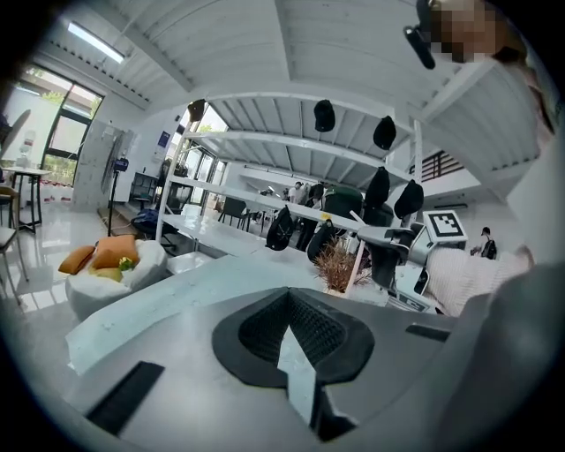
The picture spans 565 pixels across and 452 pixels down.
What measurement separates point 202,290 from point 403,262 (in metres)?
0.52

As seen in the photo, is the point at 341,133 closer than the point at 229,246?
No

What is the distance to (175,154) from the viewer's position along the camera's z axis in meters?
0.93

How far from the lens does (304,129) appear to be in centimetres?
119.7

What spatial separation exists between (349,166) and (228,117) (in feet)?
4.62

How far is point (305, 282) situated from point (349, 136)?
133.9 cm

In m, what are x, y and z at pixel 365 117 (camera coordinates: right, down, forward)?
(0.628, -0.824, 0.773)

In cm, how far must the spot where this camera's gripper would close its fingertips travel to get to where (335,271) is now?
38.1

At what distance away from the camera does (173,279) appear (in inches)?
13.23

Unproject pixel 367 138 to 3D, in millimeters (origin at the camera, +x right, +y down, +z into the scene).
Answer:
(774, -804, 1000)

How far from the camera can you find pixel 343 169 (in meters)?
1.01

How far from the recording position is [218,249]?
2.811 ft

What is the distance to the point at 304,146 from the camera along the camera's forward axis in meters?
0.77

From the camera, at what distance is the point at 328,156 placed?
87.3 centimetres

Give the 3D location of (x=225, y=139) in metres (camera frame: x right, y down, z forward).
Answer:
(-0.486, -0.694, 0.939)

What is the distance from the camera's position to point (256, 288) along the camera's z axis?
474mm

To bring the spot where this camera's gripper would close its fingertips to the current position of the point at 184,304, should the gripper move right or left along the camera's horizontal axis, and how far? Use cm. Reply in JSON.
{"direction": "left", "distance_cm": 27.4}

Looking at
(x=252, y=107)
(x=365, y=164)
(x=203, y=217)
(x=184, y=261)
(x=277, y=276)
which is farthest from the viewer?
(x=203, y=217)

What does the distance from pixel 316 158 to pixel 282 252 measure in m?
0.81

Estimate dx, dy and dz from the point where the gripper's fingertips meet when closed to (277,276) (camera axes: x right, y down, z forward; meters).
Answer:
(-0.043, 0.207, 0.521)

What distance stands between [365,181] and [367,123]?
19.68 inches

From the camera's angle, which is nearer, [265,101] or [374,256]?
[374,256]

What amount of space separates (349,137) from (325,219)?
0.98m

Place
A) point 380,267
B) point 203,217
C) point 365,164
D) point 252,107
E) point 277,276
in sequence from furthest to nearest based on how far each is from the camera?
point 203,217
point 252,107
point 365,164
point 277,276
point 380,267

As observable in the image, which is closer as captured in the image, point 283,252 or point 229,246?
point 229,246

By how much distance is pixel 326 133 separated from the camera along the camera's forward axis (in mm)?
1160

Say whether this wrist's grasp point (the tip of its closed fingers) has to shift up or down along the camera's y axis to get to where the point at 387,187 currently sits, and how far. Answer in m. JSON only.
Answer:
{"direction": "up", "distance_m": 0.264}
